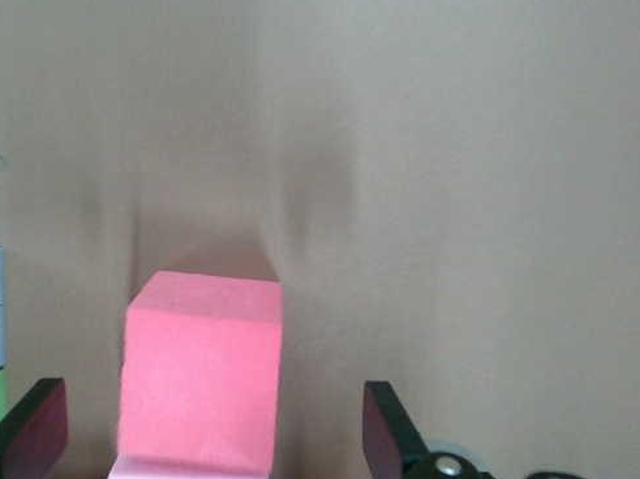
Q: How long is the pink block located at [200, 372] in reality? Reply in plain English.
A: close to 7.8 cm
Q: How wide is the pink block located at [200, 372], for grasping purposes? Reply in plain English.
A: That'd be about 5.5 cm.
Q: In this picture, how far from the camera is the pink block located at [200, 372]? Reply in plain English.
A: The pink block located at [200, 372] sits about 17.9 cm away.
